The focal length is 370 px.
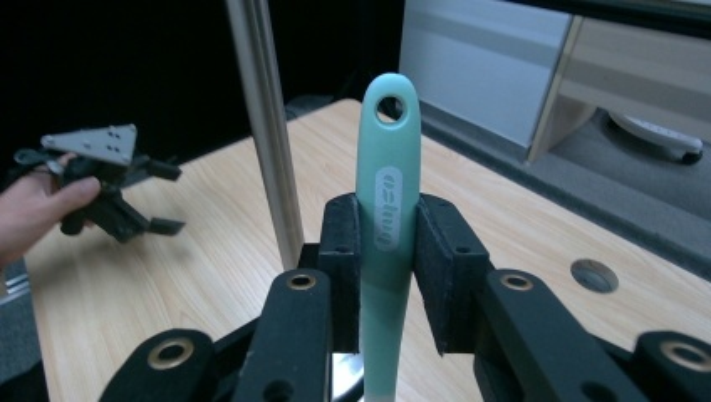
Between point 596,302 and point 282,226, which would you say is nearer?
point 282,226

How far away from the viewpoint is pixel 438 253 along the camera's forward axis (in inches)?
3.19

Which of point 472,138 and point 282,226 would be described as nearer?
point 282,226

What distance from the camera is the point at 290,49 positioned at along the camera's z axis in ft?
5.63

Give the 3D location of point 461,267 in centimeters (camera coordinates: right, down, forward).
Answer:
(2.2, 1.3, 7.5)

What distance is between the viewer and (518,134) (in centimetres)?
152.4

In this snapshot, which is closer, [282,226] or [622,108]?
[282,226]

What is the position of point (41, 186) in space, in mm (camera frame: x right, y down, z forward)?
(-334, -16, 386)

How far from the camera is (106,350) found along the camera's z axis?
36.8 centimetres

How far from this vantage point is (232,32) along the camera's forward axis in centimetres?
16.1

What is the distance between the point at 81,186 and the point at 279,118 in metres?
0.31

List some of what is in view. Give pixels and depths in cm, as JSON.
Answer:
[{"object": "spatula", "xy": [386, 243], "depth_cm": 10.5}]

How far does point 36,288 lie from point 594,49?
152.6 centimetres

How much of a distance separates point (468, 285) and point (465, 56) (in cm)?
165.5

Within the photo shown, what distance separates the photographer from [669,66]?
1.06m

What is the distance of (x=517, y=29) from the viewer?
1.32 m

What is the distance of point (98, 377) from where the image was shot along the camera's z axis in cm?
34.8

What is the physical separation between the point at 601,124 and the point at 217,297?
1.96 m
